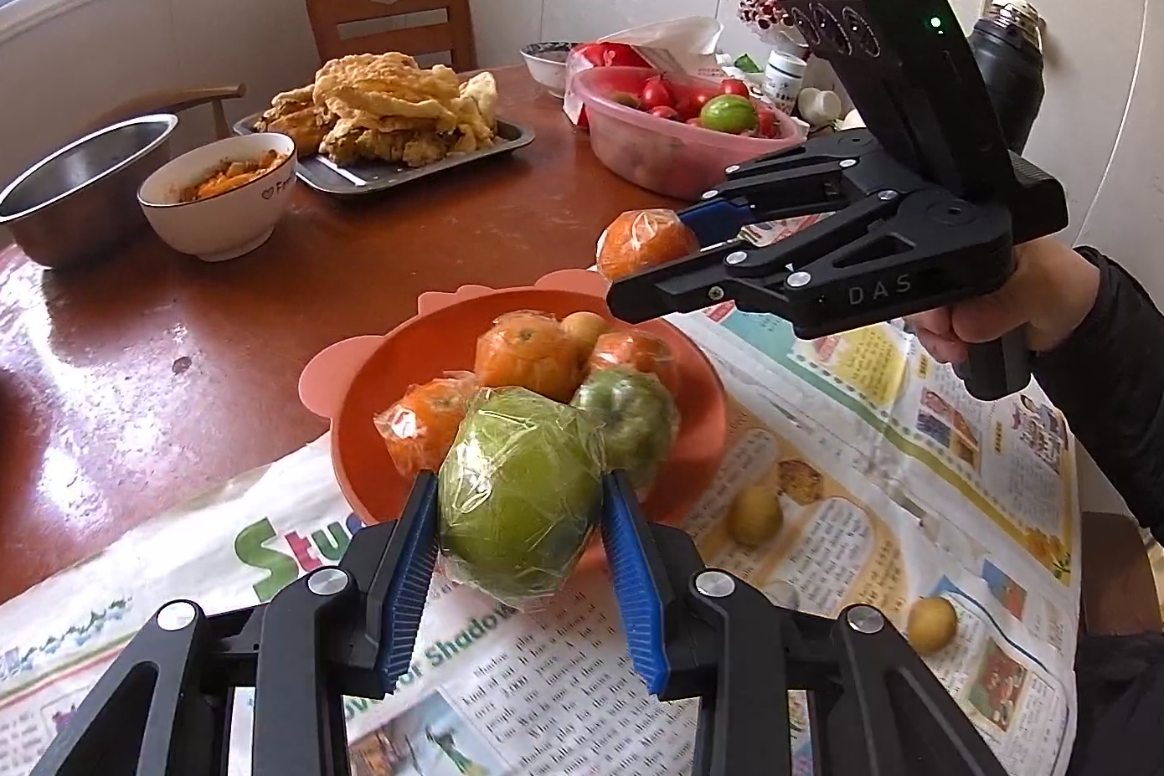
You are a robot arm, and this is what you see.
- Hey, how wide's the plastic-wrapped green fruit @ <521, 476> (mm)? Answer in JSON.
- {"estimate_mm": 35}
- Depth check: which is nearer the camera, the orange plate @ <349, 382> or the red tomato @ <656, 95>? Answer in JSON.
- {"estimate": "orange plate"}
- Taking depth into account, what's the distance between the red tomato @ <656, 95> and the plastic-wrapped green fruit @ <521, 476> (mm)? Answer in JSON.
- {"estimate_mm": 444}
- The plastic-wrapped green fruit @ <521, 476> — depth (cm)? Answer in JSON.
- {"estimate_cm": 10.0}
